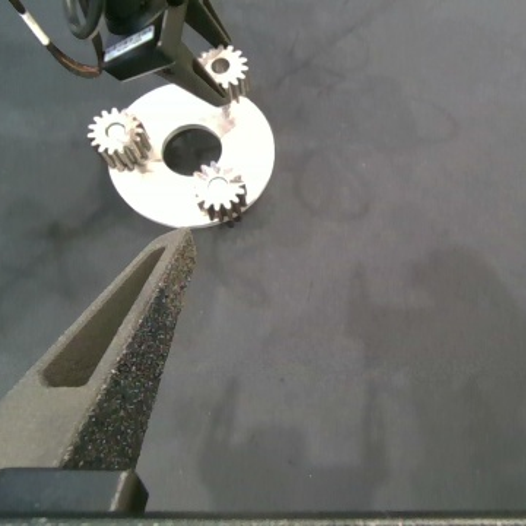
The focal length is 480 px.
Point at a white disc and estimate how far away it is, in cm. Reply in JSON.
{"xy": [157, 190], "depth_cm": 39.0}
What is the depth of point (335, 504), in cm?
33.6
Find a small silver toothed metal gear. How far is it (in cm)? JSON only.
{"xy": [218, 183], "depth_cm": 37.8}
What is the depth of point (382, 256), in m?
0.40
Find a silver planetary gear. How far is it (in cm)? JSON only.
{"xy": [117, 136], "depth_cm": 38.0}
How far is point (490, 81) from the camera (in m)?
0.46
